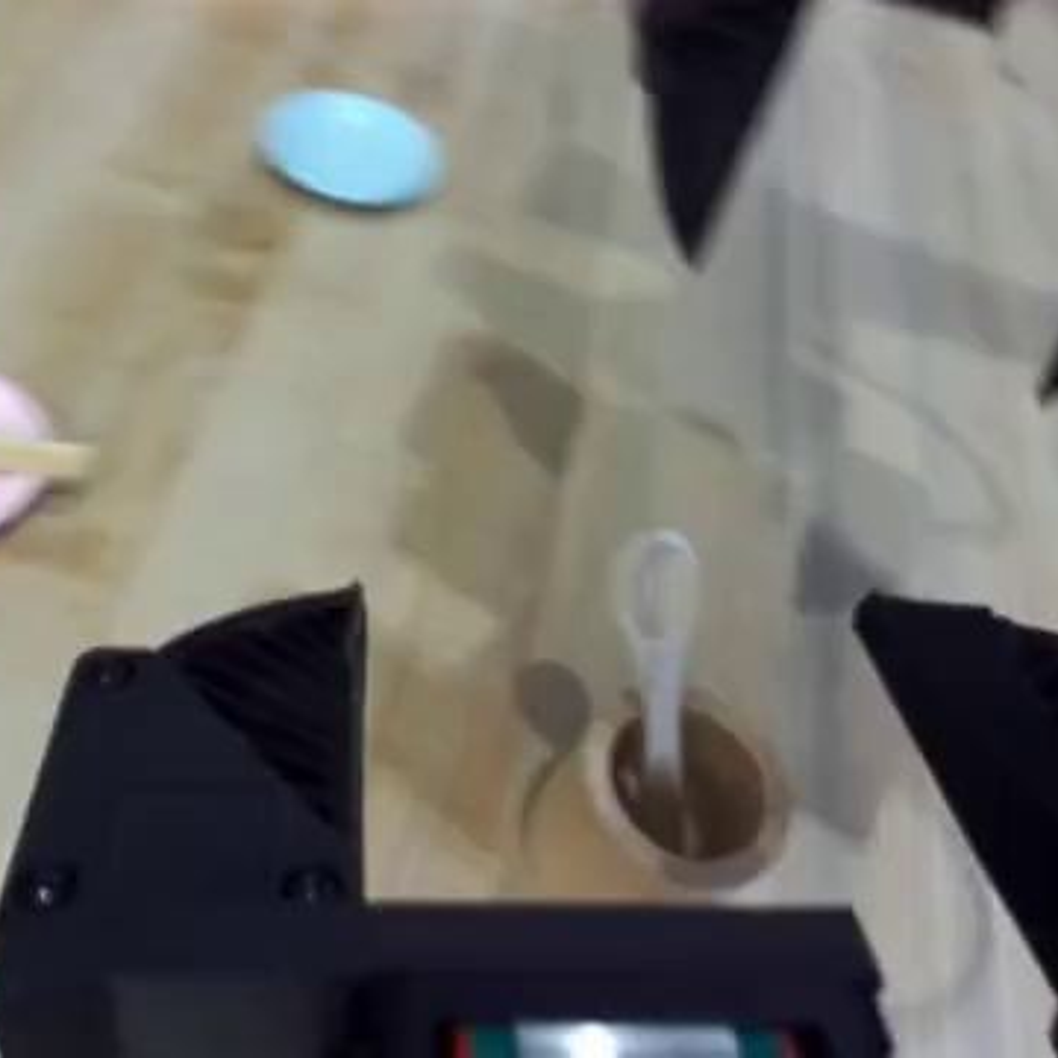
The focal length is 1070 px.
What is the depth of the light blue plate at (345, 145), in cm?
50.4
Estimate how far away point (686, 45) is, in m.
0.289
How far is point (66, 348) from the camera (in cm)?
41.2
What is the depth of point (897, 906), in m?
0.338
